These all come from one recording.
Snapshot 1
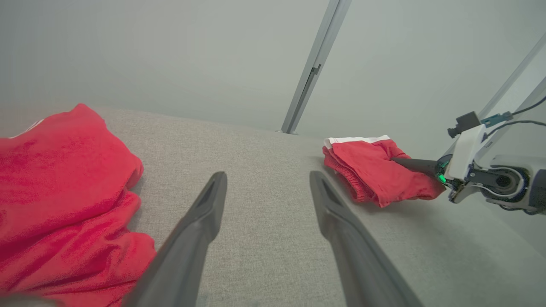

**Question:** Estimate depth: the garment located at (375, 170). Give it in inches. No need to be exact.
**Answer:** around 13 in

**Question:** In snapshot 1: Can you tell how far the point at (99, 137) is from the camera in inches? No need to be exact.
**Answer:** around 8 in

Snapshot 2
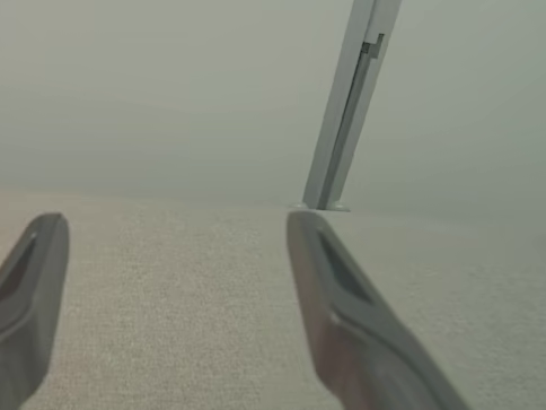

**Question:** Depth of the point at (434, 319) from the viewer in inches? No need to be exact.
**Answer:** around 15 in

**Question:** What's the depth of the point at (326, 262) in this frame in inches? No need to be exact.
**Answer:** around 4 in

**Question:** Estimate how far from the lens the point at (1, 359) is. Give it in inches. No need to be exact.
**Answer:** around 3 in

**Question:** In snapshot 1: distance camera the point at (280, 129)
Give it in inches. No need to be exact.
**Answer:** around 32 in

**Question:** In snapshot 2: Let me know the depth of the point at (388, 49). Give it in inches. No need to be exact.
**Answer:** around 32 in

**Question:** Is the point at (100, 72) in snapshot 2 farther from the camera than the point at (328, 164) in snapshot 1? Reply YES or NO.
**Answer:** YES

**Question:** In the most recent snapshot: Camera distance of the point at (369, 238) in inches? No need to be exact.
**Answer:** around 20 in

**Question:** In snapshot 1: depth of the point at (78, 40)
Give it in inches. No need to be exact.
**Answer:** around 19 in

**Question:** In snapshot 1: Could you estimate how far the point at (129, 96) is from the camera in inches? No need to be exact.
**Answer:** around 24 in

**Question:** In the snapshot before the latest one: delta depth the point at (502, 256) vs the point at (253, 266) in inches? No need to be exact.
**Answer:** around 6 in

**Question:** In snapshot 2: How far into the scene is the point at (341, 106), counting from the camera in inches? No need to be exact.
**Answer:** around 32 in

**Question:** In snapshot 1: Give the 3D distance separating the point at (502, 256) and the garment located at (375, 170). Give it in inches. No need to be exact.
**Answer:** around 12 in

